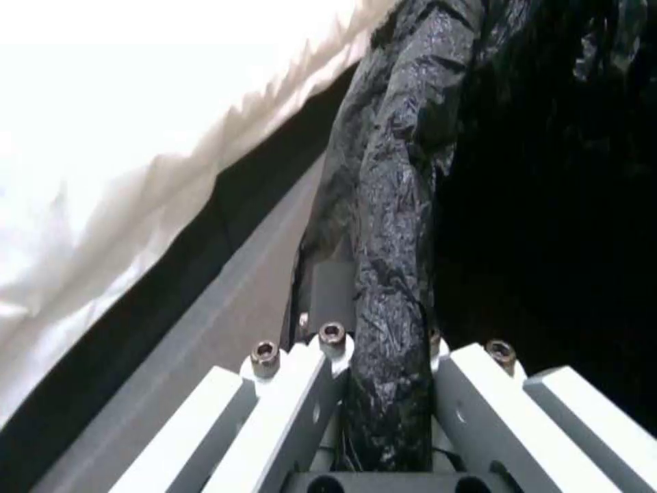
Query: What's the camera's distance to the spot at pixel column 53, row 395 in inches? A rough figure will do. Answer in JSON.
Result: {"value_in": 13}
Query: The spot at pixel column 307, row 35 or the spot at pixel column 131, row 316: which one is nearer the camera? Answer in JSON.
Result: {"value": "spot at pixel column 131, row 316"}
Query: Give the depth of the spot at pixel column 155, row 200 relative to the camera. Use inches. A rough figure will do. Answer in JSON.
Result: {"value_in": 13}
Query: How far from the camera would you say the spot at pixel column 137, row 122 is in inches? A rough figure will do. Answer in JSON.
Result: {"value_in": 12}
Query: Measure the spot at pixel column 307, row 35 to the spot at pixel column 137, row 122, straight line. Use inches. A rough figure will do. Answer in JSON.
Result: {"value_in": 13}
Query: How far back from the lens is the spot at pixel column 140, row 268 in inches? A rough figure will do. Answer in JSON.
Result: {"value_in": 14}
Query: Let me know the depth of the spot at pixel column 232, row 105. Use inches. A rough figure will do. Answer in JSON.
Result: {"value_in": 16}
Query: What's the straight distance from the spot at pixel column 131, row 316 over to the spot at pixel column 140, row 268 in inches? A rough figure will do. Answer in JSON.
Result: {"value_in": 2}
